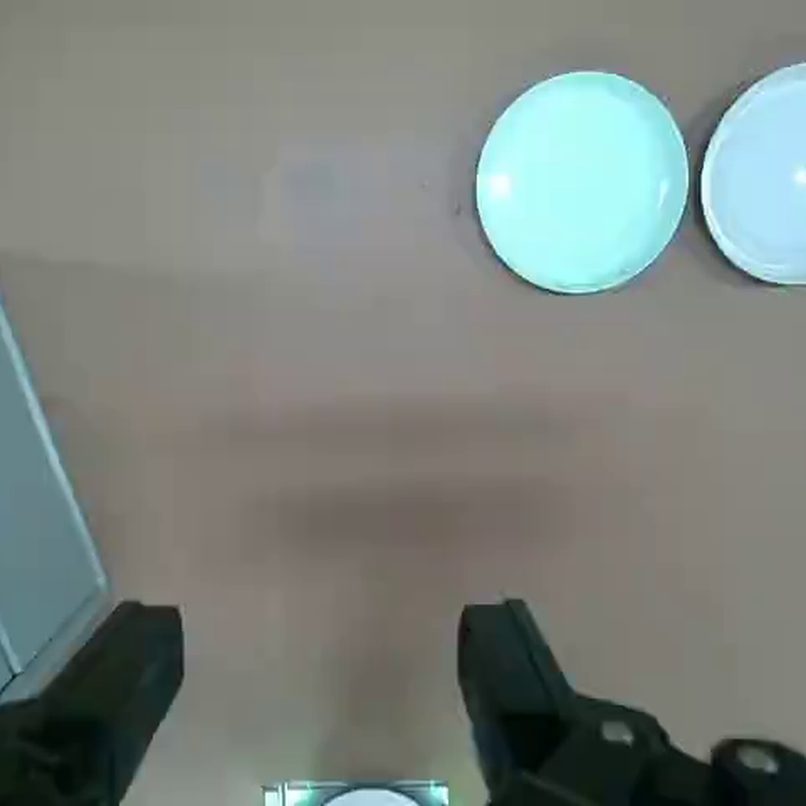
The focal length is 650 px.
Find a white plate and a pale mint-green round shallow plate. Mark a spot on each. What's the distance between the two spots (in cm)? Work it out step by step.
White plate: at (800, 192), depth ≈ 57.8 cm
Pale mint-green round shallow plate: at (583, 168), depth ≈ 57.4 cm
Offset across the image ≈ 19.8 cm
Depth offset = 57.8 - 57.4 = 0.4 cm
Distance = √(offset across the image² + depth offset²) = √(19.8² + 0.4²) = 19.8 cm
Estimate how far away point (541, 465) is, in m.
0.628
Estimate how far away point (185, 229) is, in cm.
58.3
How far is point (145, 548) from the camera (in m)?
0.642
